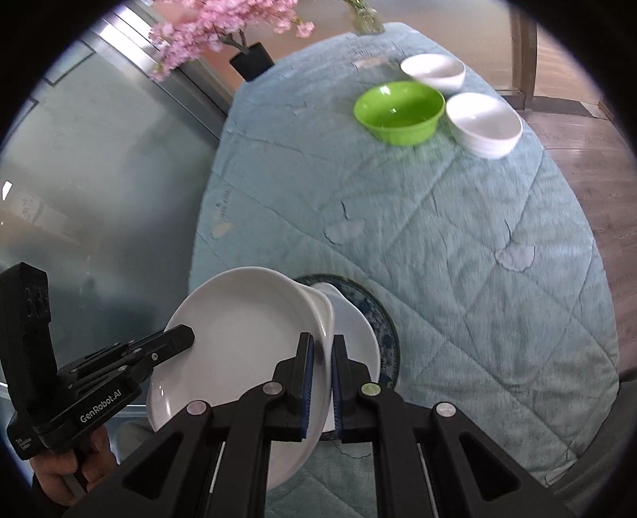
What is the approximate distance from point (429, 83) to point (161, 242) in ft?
3.016

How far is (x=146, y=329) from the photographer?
0.688 metres

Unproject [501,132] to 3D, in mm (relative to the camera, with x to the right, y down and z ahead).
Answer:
(232, -182, 207)

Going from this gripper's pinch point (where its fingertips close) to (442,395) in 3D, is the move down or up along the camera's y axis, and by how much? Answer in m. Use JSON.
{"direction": "down", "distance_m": 0.076}

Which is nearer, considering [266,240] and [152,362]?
[152,362]

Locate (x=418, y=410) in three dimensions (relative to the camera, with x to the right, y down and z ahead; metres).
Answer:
(0.033, 0.045, 0.068)

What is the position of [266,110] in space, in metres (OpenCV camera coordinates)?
(-0.125, -0.381, 0.464)

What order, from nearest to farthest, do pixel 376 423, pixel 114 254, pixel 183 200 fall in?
1. pixel 376 423
2. pixel 114 254
3. pixel 183 200

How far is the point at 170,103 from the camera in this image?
60.8 centimetres

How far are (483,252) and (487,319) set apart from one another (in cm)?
6.9

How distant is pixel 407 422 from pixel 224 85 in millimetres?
1132

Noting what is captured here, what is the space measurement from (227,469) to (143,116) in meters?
1.027

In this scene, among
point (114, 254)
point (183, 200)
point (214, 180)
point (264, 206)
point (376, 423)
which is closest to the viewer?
point (376, 423)

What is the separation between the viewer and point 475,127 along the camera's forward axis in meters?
0.234

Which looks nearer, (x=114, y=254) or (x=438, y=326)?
(x=438, y=326)

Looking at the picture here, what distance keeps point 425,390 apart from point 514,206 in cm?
22.3

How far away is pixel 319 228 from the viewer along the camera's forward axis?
30.1cm

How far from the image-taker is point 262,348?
0.145 metres

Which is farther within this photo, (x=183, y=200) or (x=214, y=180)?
(x=183, y=200)

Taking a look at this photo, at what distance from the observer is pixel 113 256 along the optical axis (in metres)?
0.580

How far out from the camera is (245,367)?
0.147 meters

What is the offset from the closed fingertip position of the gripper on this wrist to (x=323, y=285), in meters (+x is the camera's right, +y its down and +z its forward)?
(0.002, -0.026, 0.118)

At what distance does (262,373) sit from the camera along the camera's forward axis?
141 millimetres

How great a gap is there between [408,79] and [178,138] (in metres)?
0.851

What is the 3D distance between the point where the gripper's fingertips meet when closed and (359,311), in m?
0.104

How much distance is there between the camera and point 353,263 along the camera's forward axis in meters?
0.269

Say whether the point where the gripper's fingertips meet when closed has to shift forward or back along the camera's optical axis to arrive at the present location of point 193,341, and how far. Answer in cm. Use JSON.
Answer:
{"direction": "forward", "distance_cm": 3.6}
